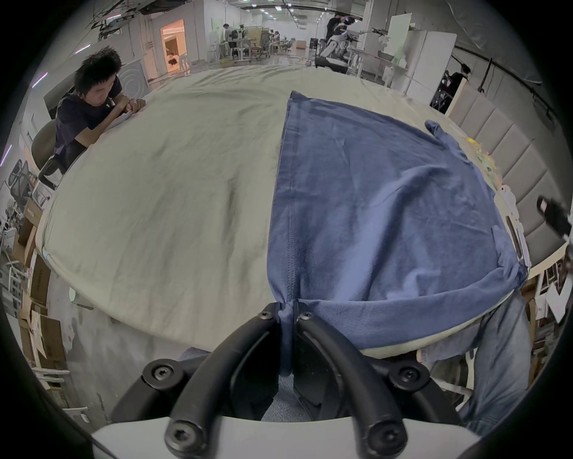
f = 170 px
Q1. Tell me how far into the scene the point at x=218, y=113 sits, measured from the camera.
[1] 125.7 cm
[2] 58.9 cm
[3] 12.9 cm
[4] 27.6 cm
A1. 4

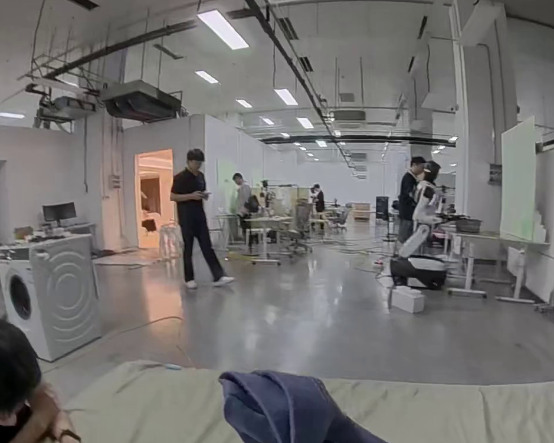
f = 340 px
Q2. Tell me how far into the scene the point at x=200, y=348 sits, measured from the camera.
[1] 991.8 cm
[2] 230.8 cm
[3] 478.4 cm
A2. 2

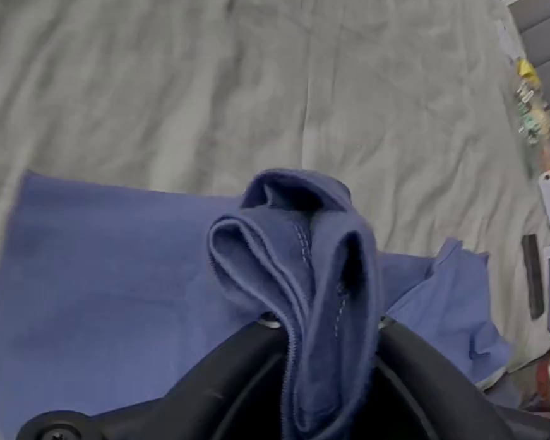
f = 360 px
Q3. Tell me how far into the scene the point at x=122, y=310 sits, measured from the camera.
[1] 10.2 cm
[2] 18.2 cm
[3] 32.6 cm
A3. 2

